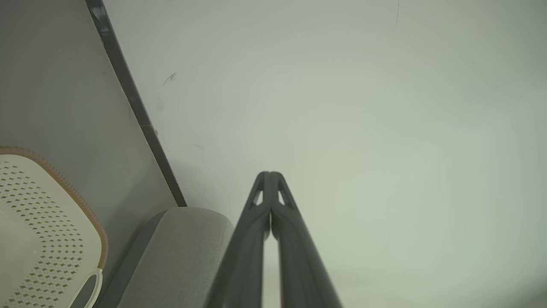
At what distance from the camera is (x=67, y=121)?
53.5cm

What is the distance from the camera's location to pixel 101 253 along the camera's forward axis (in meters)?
0.417

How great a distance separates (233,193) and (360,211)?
0.639 meters

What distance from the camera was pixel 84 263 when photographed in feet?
1.333

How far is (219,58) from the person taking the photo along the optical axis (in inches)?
27.54

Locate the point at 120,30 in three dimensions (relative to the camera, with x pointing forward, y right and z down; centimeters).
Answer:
(64.7, -49.2, -42.9)

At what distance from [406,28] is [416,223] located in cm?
92.5

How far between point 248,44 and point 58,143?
1.975 ft

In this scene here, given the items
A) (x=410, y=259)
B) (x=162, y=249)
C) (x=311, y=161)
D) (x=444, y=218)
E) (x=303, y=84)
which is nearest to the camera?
(x=162, y=249)

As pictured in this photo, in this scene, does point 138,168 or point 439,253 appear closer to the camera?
point 138,168

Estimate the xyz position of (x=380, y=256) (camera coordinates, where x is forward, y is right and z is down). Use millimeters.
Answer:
(1234, 638, 556)

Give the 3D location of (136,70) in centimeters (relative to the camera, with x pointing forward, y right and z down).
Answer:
(71.4, -47.7, -32.3)

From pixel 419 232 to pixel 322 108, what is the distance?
908mm

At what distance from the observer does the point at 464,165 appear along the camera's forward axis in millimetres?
893

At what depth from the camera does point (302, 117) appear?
0.804 metres

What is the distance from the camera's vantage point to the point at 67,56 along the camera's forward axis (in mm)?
535

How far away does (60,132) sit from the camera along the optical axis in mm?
513

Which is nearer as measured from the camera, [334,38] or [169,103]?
[334,38]

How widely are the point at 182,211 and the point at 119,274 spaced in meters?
0.270

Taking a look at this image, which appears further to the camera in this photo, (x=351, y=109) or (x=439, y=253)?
(x=439, y=253)

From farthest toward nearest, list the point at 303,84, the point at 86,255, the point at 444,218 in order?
the point at 444,218, the point at 303,84, the point at 86,255

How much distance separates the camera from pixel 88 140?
60.1cm

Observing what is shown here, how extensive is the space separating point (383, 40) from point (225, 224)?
2.729 feet
